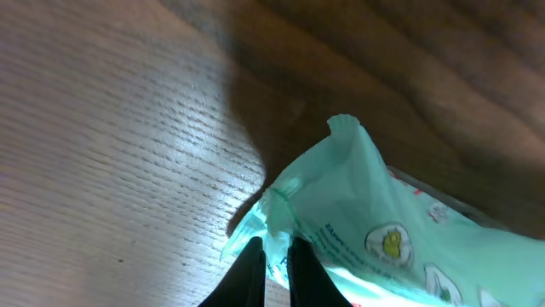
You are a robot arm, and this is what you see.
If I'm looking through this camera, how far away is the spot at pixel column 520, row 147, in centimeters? 9.8 cm
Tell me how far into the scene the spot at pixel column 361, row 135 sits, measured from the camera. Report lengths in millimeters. 89 mm
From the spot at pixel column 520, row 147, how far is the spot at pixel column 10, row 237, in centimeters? 20.8 cm
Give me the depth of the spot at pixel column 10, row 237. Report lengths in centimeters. 11.9 cm
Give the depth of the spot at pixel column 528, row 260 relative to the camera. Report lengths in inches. 4.4 in
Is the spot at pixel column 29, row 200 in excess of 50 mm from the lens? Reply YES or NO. YES
